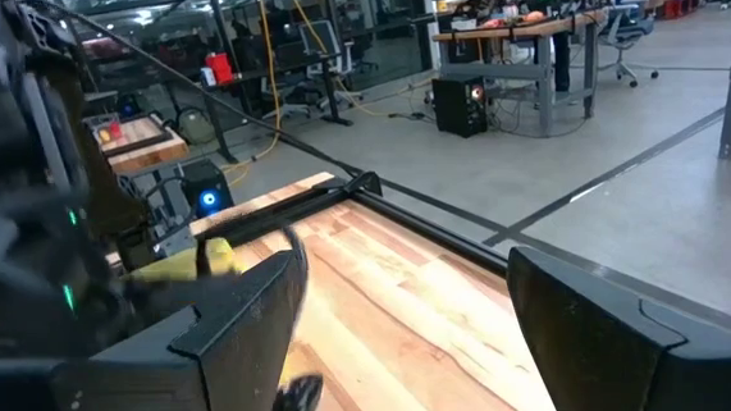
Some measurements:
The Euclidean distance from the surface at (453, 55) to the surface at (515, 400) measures 12.3 ft.
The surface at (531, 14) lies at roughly 10.0 ft from the camera.
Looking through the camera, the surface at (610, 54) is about 15.2 ft away.
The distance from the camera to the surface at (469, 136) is 12.0 ft.
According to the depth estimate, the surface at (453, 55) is 12.2 ft from the camera.
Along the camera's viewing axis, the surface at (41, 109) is 0.6 ft out.
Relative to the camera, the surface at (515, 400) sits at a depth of 1.2 ft.
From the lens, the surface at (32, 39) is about 1.1 ft away.
